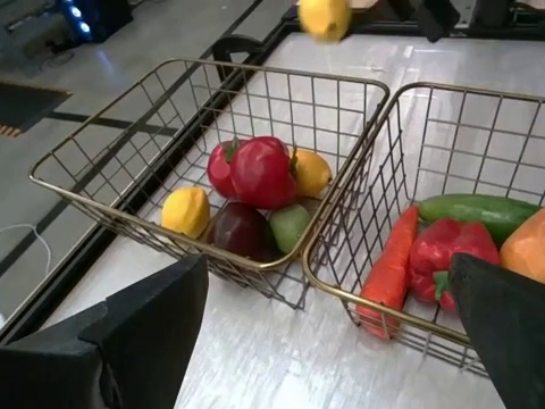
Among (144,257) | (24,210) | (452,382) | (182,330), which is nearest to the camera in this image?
(182,330)

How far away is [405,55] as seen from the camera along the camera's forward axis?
1.973ft

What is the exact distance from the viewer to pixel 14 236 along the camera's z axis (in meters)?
1.830

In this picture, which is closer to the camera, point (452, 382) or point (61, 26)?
point (452, 382)

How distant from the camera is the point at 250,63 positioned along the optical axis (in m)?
0.655

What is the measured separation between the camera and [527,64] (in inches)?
20.63

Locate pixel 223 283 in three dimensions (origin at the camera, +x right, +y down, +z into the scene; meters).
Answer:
(-0.051, 0.082, 0.384)

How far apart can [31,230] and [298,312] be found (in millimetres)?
1910

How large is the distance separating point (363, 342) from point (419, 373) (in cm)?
5.0

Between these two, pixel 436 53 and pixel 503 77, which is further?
pixel 436 53

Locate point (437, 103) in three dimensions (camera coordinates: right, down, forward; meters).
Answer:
(0.233, -0.141, 0.504)

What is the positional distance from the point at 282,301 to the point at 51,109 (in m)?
2.846

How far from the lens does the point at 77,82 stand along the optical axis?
2.852m

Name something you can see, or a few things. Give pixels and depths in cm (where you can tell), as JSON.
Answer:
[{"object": "plum", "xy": [236, 227], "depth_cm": 34.6}, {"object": "peppers", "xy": [449, 251]}, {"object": "lemon", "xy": [187, 213], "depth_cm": 38.8}]

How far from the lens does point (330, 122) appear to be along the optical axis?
0.525 metres

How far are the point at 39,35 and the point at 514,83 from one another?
3.740 m

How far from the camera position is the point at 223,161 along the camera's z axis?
0.374m

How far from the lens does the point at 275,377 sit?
312mm
